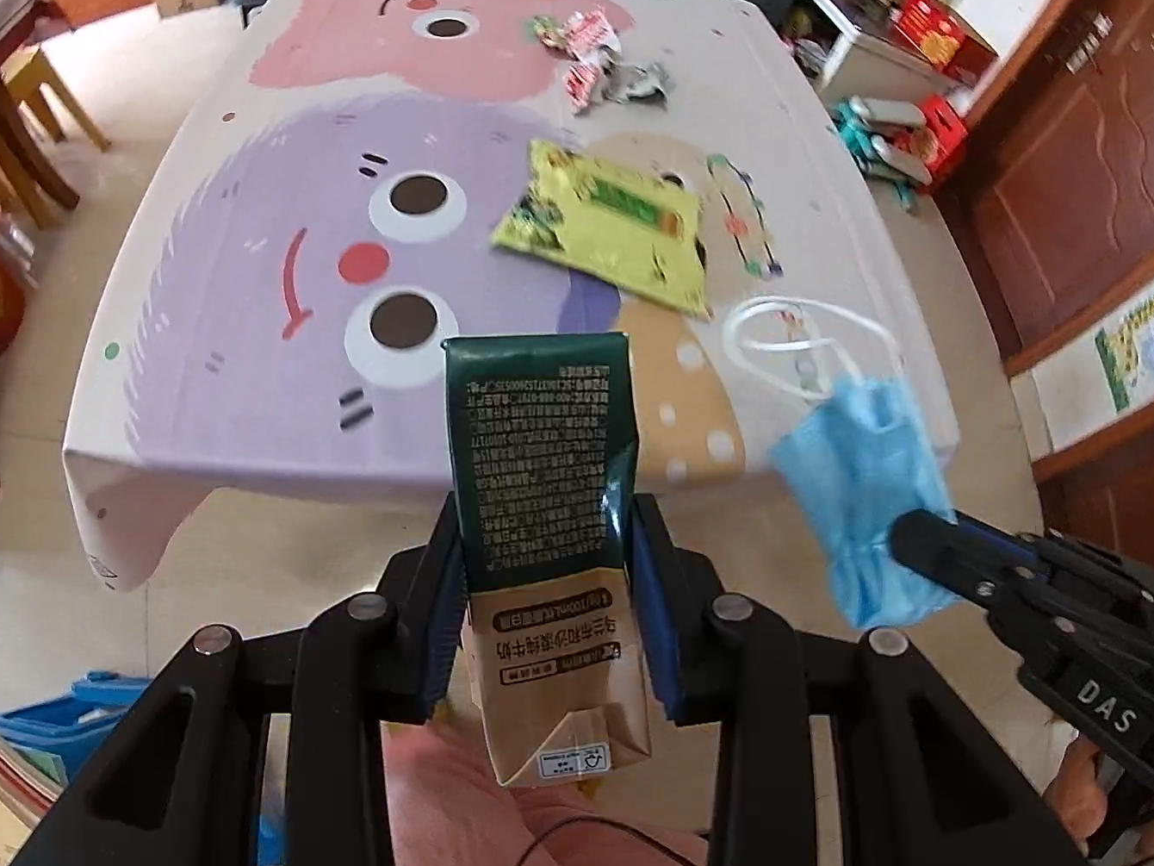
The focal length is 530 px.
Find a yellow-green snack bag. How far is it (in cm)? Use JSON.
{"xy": [610, 228], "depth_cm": 33.7}
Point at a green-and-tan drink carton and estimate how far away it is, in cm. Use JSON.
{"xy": [542, 504], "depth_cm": 10.2}
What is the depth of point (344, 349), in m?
0.295
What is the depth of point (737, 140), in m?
0.452
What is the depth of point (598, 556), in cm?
10.6
